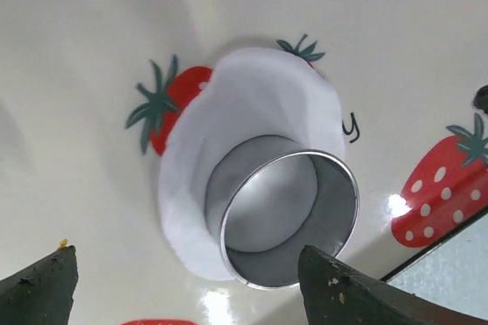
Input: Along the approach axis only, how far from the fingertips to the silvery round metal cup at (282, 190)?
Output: About 5.4 cm, forward only.
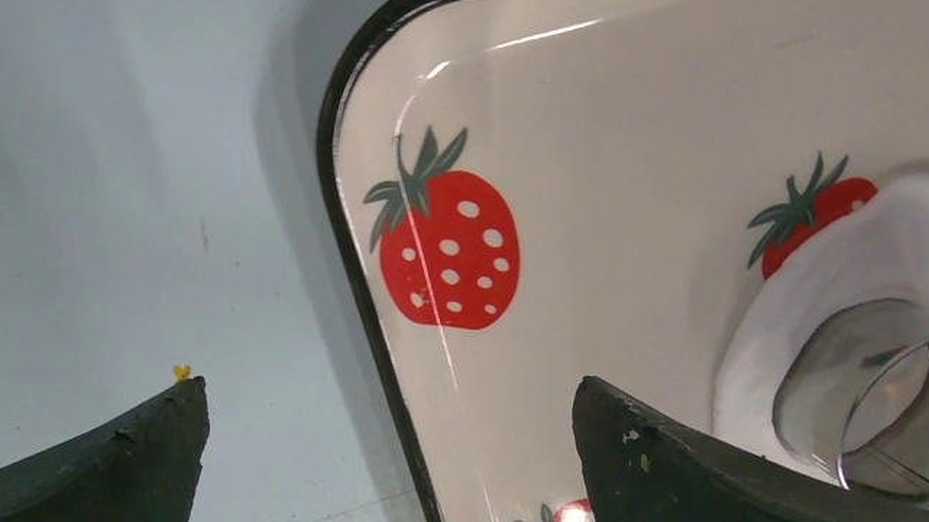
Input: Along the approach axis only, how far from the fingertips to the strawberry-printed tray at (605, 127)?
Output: About 8.0 cm, forward only.
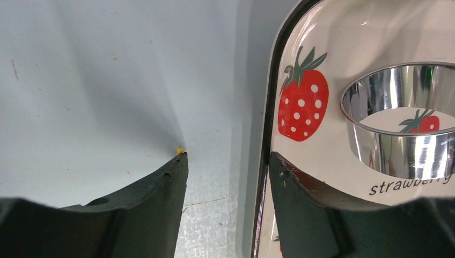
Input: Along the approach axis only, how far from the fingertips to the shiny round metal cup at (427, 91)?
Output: About 5.9 cm, forward only.
